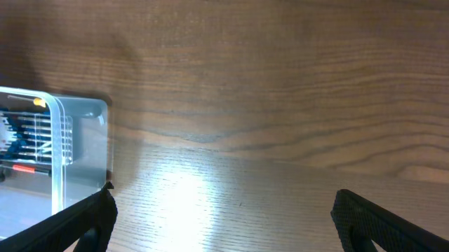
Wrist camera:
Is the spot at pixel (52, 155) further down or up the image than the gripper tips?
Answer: up
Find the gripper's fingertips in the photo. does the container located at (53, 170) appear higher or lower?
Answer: higher
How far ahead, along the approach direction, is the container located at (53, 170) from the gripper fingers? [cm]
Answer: about 11.6 cm
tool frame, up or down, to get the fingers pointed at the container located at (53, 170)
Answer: down
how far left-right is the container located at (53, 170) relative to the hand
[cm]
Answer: left by 17.2 cm
